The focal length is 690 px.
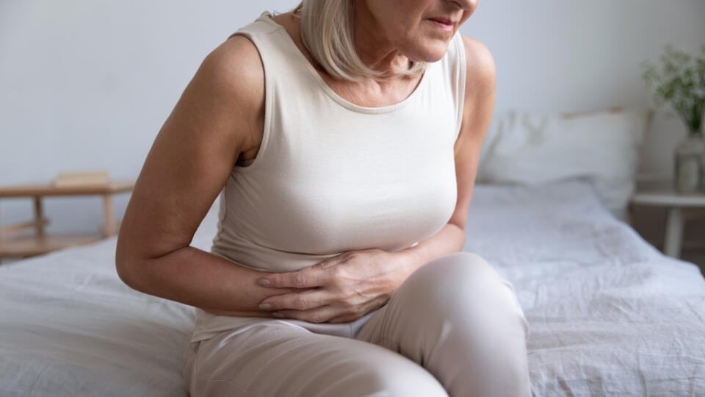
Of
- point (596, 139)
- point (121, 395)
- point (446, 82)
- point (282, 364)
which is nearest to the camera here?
point (282, 364)

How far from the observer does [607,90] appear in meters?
3.06

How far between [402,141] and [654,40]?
2428 mm

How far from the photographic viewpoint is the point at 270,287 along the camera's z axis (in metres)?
0.95

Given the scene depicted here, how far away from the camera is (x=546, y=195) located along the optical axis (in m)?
2.48

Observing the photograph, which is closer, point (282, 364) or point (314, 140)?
point (282, 364)

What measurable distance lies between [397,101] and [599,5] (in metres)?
2.31

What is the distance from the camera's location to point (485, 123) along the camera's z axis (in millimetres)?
1210

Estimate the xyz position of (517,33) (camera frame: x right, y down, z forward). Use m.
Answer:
(0.73, -0.73, 3.05)

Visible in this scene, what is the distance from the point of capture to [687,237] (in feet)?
10.1

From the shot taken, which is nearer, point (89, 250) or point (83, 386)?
point (83, 386)

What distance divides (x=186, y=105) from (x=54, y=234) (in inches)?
105

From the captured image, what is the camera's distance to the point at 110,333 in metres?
1.14

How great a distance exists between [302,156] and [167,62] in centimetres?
247

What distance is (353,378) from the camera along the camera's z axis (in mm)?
682

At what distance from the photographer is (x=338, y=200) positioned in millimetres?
933

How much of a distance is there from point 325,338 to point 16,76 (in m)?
3.02

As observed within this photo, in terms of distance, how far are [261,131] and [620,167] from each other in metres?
2.12

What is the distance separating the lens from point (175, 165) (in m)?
0.88

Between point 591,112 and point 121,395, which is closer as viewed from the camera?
point 121,395

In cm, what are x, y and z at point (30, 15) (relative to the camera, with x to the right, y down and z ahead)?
(-152, -87, 324)

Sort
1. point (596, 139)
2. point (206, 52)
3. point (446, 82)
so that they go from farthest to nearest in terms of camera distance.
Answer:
point (206, 52), point (596, 139), point (446, 82)

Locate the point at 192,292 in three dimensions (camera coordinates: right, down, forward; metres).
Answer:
(-0.22, 0.13, 0.95)
